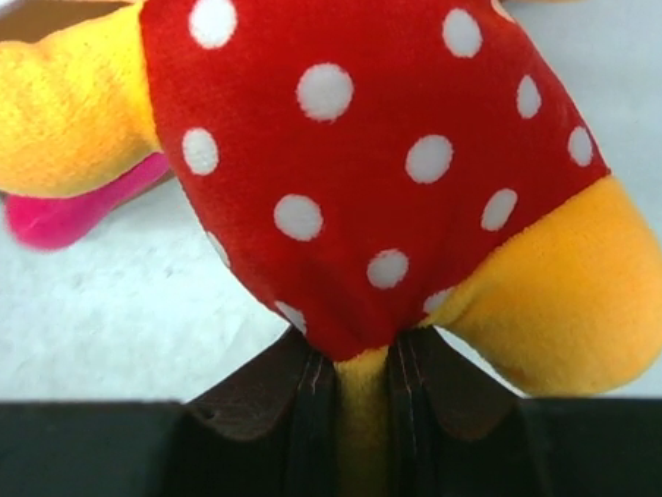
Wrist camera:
The camera is separated from the spot at pixel (314,349) by 10.3 centimeters.
The spot at pixel (233,142) is at a depth of 8.9 centimeters.
The spot at pixel (312,72) and the spot at pixel (126,255) differ in depth, and the closer of them is the spot at pixel (312,72).
Measured from the camera, the spot at pixel (27,336) is 35.2 centimeters away.
The camera sees the spot at pixel (375,159) at a depth of 9.0 centimeters.
The spot at pixel (560,150) is at a depth of 9.8 centimeters.
